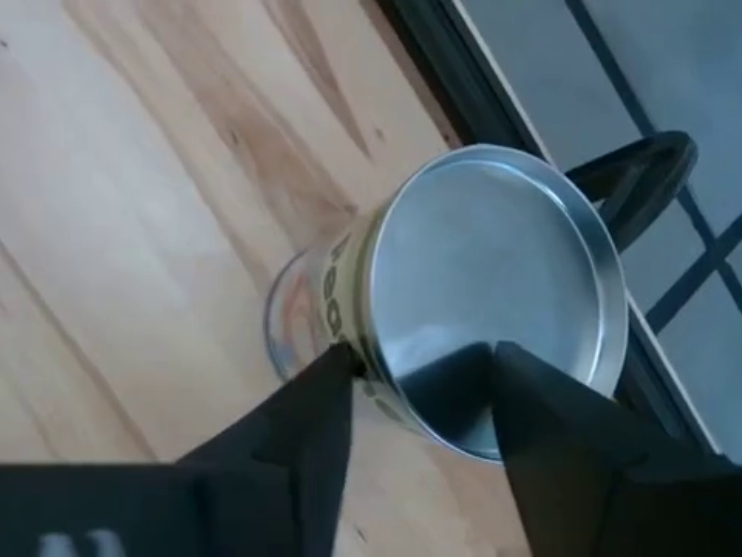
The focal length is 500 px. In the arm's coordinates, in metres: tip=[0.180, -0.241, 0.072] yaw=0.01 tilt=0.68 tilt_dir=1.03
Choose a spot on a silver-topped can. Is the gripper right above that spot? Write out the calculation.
Silver-topped can: pixel (492, 294)
Going straight down, the gripper lands at: (419, 366)
Error right in the image ≈ 0.019 m
Error up in the image ≈ 0.017 m
Image right, in the arm's axes = (cos(yaw), sin(yaw)) = (cos(0.01), sin(0.01)) = (1.000, 0.010)
Image up, in the arm's axes = (-sin(yaw), cos(yaw)) = (-0.010, 1.000)
Move = error right · image right + error up · image up = 0.019 · (1.000, 0.010) + 0.017 · (-0.010, 1.000) = (0.019, 0.017) m
Goal = tip + move = (0.180, -0.241) + (0.019, 0.017) = (0.199, -0.224) m
Distance to move = √(0.019² + 0.017²) = 0.025 m
Lined up (within 0.02 m)? 0.025 ≥ 0.02, so no
